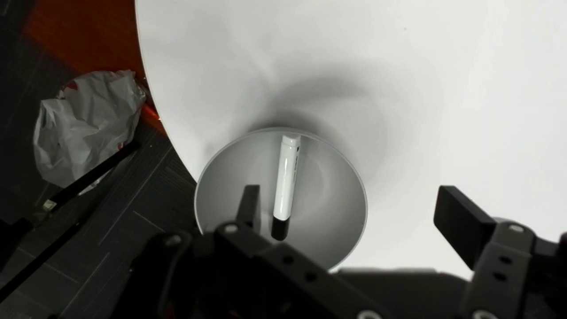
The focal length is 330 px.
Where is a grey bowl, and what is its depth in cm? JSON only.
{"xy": [328, 220], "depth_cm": 37.2}
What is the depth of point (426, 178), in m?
0.374
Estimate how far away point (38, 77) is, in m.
1.120
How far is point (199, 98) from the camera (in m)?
0.347
